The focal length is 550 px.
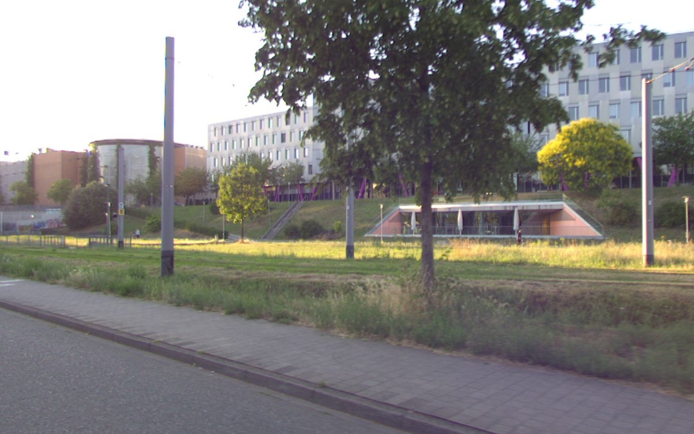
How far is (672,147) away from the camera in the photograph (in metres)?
60.8

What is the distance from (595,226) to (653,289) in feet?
165

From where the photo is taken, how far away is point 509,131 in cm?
755

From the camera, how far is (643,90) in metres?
18.0

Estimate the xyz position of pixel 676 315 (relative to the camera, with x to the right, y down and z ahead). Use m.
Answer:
(5.57, 1.61, 9.08)

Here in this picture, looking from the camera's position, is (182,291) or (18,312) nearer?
(18,312)

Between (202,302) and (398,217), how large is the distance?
225 ft

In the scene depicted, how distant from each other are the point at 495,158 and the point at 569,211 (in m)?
59.9

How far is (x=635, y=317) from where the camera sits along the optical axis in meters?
9.29

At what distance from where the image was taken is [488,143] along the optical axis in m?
6.90

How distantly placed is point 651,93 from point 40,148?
31.2 metres

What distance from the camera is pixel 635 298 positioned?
9722mm

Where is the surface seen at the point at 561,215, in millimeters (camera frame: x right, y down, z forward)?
(25516, -250, 63993)

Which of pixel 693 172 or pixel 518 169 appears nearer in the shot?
pixel 518 169

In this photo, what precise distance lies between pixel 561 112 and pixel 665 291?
505 cm

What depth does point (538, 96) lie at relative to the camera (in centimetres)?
634

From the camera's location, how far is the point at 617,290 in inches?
403

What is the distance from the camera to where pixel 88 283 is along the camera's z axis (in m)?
12.9

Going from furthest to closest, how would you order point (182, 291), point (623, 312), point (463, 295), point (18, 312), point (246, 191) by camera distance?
1. point (246, 191)
2. point (182, 291)
3. point (18, 312)
4. point (623, 312)
5. point (463, 295)

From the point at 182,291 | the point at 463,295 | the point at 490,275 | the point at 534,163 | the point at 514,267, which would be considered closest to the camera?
the point at 534,163

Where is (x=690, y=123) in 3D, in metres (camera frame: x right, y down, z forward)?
(39.31, -10.46, 61.22)

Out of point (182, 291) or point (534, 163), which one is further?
point (182, 291)

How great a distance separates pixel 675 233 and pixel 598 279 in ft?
148
